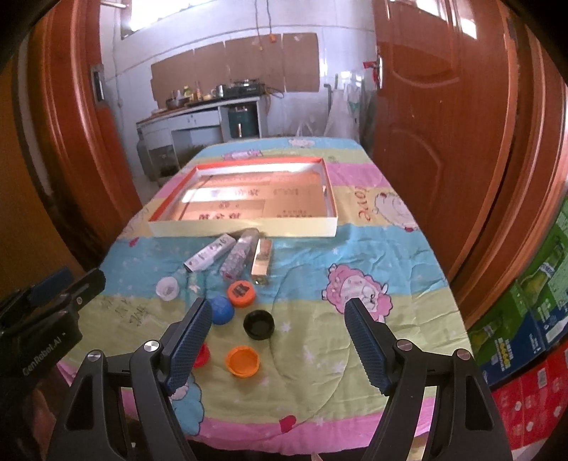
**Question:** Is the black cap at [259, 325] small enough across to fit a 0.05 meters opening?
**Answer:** yes

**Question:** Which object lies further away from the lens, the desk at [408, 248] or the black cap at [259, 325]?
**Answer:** The desk lies farther out.

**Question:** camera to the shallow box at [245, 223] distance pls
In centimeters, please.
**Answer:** The shallow box at [245, 223] sits about 30.1 centimeters away.

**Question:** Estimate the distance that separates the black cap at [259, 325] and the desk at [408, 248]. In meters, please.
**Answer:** About 0.228 meters apart.

